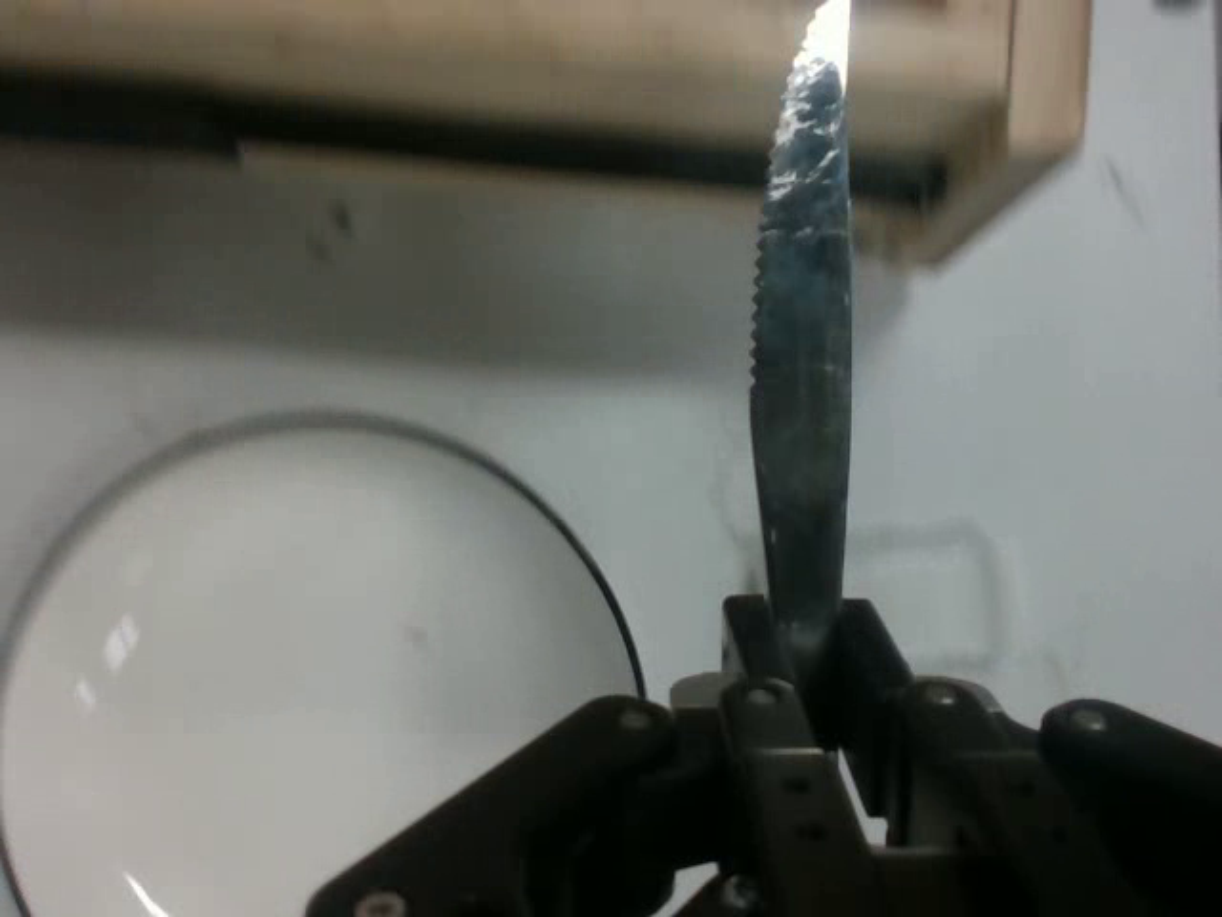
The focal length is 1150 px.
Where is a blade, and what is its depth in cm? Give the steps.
Location: (804, 281)
Opposite edges: (754, 341), (849, 343)
Apparent size = √((849 − 754)² + (343 − 341)²) = 95 px
True size ≈ 1.4 cm
Depth = focal length × true size / apparent size = 1150 × 1.4 / 95 = 16.9 cm
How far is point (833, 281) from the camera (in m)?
0.17
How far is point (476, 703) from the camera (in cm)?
35.7
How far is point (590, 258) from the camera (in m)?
0.37
